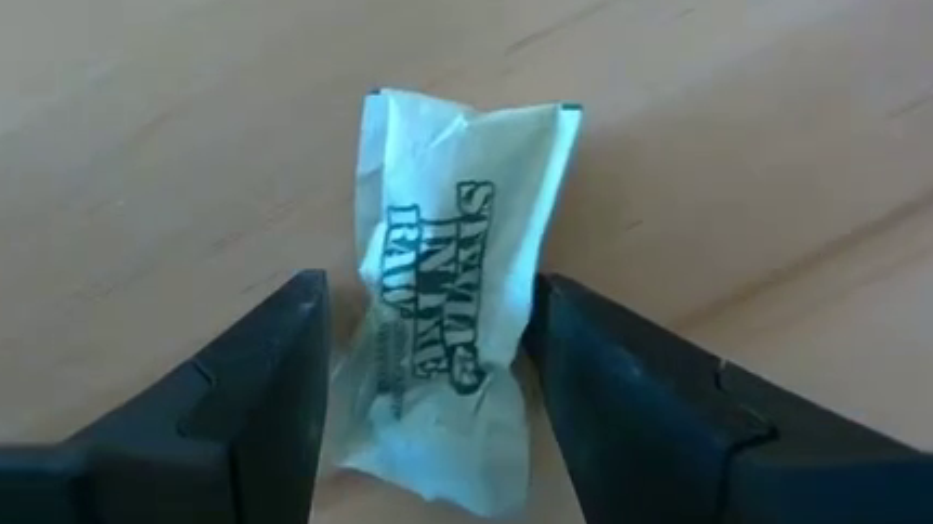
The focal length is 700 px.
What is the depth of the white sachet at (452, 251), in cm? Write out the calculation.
True size ≈ 5.1 cm
Opposite edges: (418, 492), (472, 110)
Apparent size = sqrt((472 - 418)^2 + (492 - 110)^2) = 386 px
Distance = focal length * true size / apparent size = 700 * 5.1 / 386 = 9.2 cm
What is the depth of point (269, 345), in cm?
7.9
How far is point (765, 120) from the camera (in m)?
0.092
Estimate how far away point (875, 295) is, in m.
0.092
